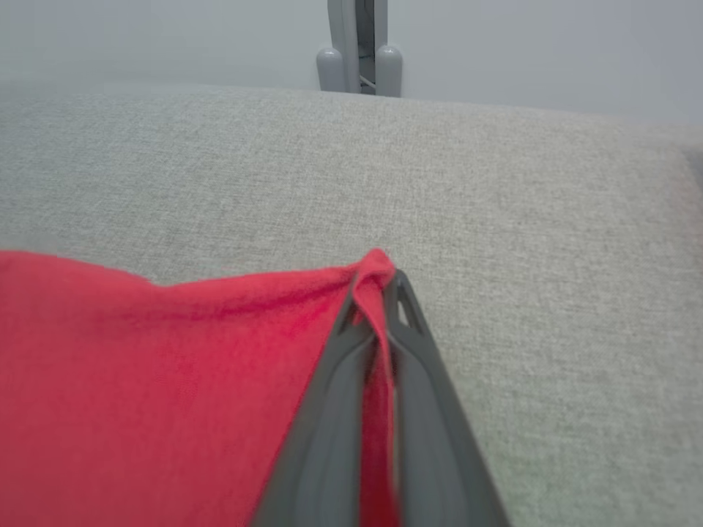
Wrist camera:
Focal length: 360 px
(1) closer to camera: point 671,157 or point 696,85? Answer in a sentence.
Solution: In the depth comparison of point 671,157 and point 696,85, the closer one is point 671,157.
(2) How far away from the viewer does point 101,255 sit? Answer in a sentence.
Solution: Point 101,255 sits 160 millimeters from the camera.
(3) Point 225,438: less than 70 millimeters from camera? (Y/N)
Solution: N
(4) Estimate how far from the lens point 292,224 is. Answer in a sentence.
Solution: The depth of point 292,224 is 163 millimeters.
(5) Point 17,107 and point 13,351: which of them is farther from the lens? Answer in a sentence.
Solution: Looking at point 17,107 and point 13,351, the one further back is point 17,107.
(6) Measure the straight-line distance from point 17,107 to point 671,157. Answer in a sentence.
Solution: The distance of point 17,107 from point 671,157 is about 421 millimeters.
